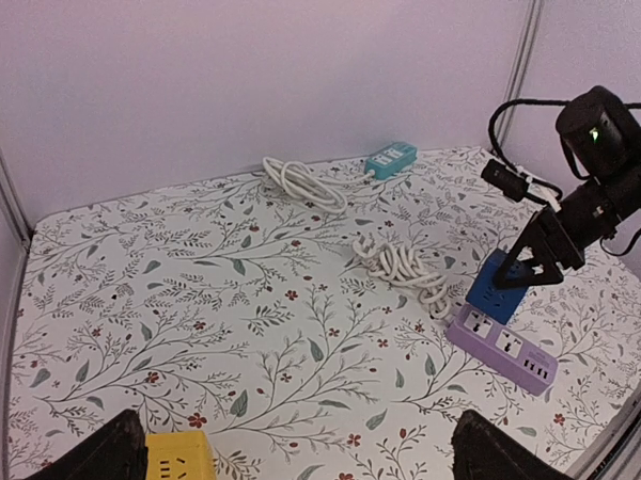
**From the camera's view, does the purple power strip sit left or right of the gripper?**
Right

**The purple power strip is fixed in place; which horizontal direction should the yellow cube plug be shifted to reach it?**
Right

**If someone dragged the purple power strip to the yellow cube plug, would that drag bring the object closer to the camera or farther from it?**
Closer

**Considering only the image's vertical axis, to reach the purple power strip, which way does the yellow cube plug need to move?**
Up

